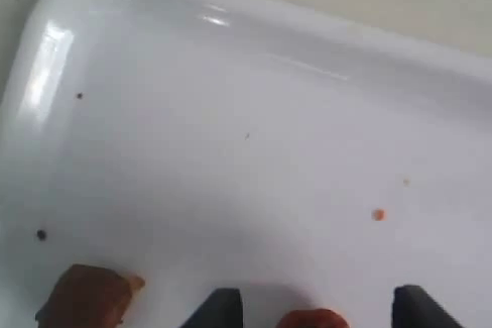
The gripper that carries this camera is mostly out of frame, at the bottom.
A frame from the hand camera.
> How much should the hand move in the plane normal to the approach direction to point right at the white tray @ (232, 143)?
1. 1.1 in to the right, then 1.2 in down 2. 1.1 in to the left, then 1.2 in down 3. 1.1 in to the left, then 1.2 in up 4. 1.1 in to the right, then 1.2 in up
3
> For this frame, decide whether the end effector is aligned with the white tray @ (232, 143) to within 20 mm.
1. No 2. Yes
1
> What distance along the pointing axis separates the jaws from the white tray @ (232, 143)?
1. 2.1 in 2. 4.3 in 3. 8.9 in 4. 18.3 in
1
